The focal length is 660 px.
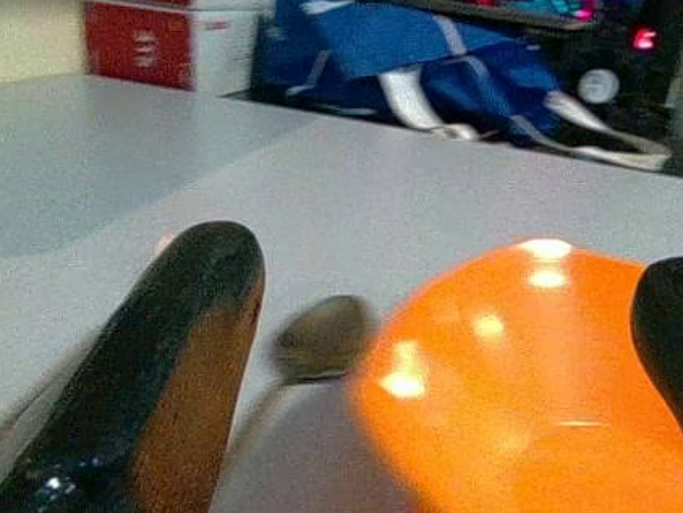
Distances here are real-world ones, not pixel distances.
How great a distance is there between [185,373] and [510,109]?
0.742 metres

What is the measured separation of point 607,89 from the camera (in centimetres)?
84.1

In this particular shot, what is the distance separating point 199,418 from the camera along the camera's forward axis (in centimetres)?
7.5

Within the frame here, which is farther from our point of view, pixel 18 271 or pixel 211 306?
pixel 18 271

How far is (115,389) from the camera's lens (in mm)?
63

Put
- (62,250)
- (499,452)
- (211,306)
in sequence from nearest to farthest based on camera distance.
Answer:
(211,306)
(499,452)
(62,250)

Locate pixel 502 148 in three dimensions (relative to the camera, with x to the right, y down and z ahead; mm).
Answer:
(162, -109, 645)

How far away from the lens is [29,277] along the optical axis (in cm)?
33.4

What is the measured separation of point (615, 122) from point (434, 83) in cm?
26.2

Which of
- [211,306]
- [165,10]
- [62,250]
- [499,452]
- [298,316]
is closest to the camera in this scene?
[211,306]

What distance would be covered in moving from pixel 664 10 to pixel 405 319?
0.965 m

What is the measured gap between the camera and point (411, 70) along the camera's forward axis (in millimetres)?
750

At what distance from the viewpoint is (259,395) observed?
257 mm

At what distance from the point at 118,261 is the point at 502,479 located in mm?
234

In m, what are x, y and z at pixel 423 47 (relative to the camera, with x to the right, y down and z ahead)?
(0.095, -0.242, 0.748)

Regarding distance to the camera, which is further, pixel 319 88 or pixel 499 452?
pixel 319 88

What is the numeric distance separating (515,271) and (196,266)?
184 mm

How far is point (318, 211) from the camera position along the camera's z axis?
17.43 inches

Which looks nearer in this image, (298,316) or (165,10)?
(298,316)

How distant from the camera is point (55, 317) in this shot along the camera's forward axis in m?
0.302

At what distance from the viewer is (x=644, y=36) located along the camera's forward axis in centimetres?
99.1

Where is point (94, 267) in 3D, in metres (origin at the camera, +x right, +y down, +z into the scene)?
(-0.125, 0.006, 0.348)

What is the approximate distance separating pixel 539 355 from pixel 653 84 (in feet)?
2.962
